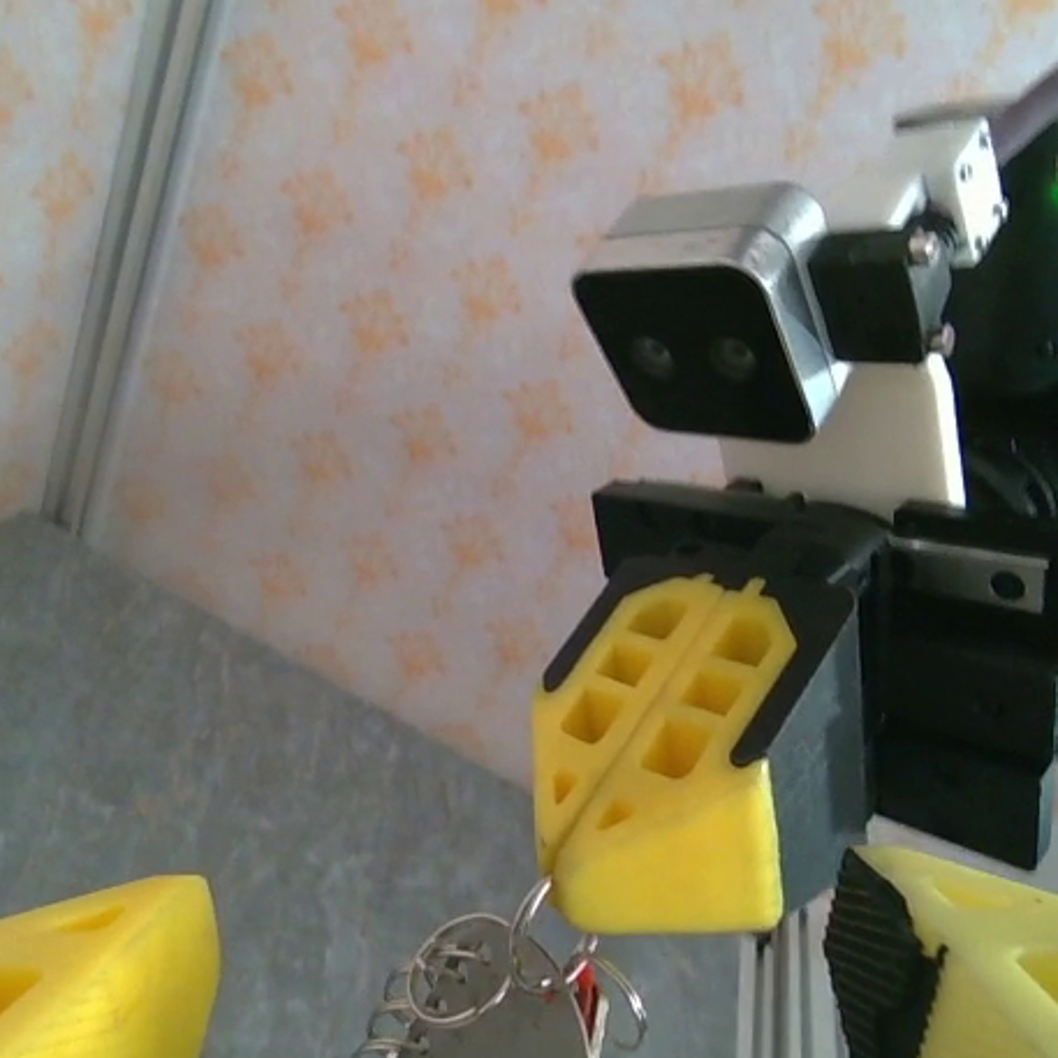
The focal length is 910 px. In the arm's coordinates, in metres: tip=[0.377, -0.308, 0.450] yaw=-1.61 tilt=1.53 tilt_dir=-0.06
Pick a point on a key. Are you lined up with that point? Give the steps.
Key: pixel (584, 973)
Spot straight below the gripper: below the picture
Gap right in the picture: about 0.037 m
Gap up in the picture: about 0.040 m
Picture right, in the arm's axes = (cos(yaw), sin(yaw)) = (cos(-1.61), sin(-1.61)) = (-0.039, -0.999)
Picture up, in the arm's axes = (-sin(yaw), cos(yaw)) = (0.999, -0.039)
Move = gap right * picture right + gap up * picture up = 0.037 * (-0.039, -0.999) + 0.040 * (0.999, -0.039) = (0.039, -0.039) m
Target = tip + move = (0.377, -0.308) + (0.039, -0.039) = (0.416, -0.347) m
Distance to move = sqrt(0.039^2 + (-0.039)^2) = 0.055 m
Lined up (within 0.02 m)? 0.055 >= 0.02, so no
